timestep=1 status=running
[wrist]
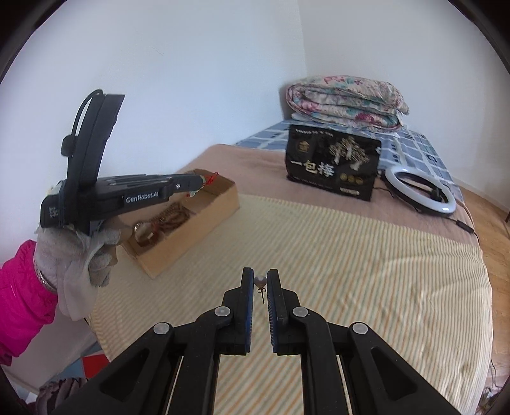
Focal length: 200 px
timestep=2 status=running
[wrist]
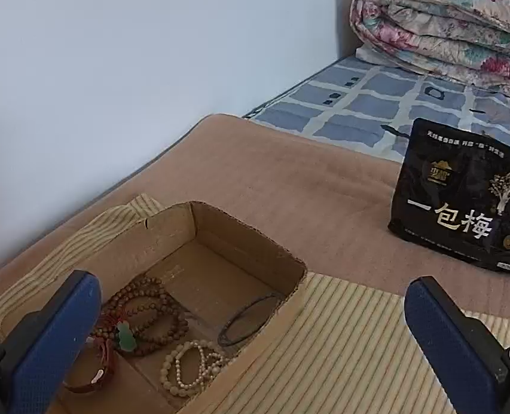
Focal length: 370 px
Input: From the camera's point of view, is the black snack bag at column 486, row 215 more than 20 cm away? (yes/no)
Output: Yes.
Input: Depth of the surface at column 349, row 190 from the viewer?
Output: 52.8 cm.
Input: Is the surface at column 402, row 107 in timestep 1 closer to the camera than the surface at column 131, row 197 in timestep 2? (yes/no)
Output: No.
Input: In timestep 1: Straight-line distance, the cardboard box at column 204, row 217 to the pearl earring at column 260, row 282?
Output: 26.5 cm.
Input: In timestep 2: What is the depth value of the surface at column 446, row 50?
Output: 92.3 cm.
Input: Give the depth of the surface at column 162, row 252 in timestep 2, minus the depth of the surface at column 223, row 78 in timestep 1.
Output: -25.7 cm.
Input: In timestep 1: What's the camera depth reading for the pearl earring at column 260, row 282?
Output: 12.0 cm.
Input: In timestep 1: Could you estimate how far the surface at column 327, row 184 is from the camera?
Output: 45.4 cm.
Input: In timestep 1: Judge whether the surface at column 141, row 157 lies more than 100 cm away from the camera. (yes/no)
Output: No.
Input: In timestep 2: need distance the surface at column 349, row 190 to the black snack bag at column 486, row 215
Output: 21.0 cm.
